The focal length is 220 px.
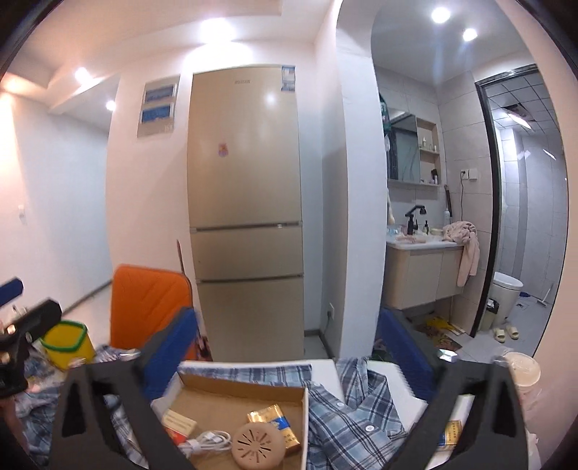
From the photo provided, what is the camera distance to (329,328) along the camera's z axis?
144.2 centimetres

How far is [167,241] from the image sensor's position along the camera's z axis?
1407mm

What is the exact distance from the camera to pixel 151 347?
69 mm

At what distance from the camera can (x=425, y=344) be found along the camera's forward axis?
0.071 metres

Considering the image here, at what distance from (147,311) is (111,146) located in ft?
5.121

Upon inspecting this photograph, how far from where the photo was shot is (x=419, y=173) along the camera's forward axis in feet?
5.002

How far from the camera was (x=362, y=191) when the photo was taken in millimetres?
1083

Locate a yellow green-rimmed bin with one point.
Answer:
(69, 344)

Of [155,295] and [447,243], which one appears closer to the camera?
[155,295]

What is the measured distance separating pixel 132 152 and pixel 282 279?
144.0 cm

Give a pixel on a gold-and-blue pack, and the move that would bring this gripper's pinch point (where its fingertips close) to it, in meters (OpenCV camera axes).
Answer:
(280,424), offset (-0.013, 0.223, 0.112)

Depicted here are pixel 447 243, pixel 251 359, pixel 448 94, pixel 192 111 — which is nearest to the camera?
pixel 192 111

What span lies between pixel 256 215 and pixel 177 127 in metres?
1.000

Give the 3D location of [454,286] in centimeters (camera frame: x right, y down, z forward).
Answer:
(123.6, 31.7, 129.1)

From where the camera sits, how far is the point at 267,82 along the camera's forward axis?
85.5 cm

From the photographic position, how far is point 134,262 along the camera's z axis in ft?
4.585

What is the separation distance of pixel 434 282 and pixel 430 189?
83.4cm

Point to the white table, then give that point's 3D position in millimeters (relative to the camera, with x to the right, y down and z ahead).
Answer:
(325, 363), at (79, 257, 423)

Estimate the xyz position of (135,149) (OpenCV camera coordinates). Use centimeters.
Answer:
(-114.0, -70.4, 125.1)

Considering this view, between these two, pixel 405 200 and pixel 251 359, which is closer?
pixel 251 359
